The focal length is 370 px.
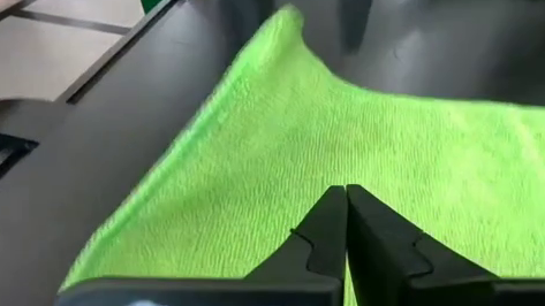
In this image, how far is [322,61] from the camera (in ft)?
0.735

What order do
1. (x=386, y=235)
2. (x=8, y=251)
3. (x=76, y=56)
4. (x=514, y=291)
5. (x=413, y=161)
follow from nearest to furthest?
(x=514, y=291), (x=386, y=235), (x=8, y=251), (x=413, y=161), (x=76, y=56)

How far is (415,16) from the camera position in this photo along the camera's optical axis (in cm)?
26.1

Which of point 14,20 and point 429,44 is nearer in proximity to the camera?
point 429,44

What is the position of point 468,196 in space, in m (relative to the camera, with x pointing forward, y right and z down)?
(0.155, 0.084, 0.019)

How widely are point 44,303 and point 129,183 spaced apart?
0.167 feet

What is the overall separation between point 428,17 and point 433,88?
84mm

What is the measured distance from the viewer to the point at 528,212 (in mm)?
149

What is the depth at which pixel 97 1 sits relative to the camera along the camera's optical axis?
80.38 inches

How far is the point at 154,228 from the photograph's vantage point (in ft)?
0.484

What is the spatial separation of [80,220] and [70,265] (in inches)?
0.73

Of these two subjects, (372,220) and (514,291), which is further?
(372,220)

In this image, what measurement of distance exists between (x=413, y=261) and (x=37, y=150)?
0.571 feet

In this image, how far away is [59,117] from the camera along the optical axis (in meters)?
0.191

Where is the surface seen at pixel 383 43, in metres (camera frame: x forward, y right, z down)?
(0.237, 0.072, -0.072)

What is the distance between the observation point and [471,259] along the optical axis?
13.6cm

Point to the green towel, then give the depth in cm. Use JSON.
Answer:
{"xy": [455, 181], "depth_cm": 16.1}

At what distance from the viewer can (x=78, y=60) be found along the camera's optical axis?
1.679 meters
